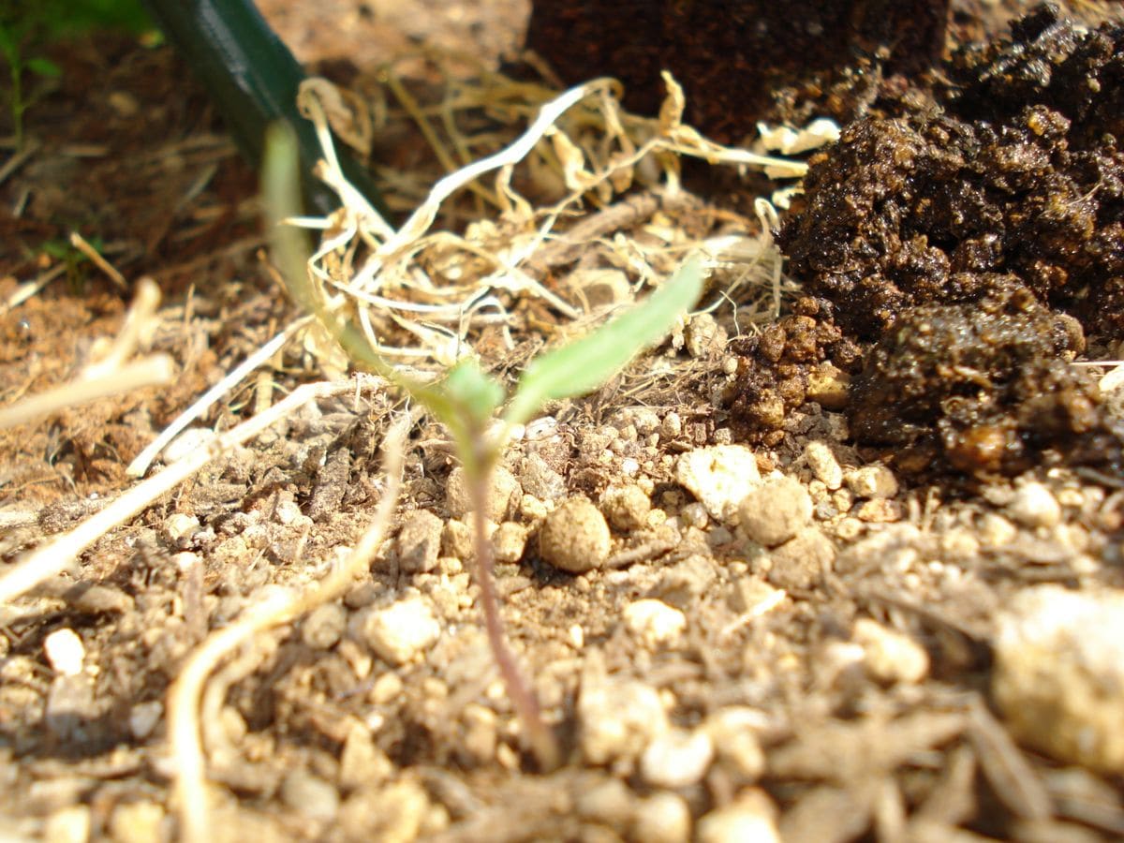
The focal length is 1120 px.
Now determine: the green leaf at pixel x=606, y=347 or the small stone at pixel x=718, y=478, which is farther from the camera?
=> the small stone
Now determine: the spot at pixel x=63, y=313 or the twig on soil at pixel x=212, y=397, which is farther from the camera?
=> the spot at pixel x=63, y=313
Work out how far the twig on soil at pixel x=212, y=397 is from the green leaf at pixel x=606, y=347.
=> 5.8 centimetres
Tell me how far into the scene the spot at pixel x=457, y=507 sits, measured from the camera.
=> 11.5 centimetres
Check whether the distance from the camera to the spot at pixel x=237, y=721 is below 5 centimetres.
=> no
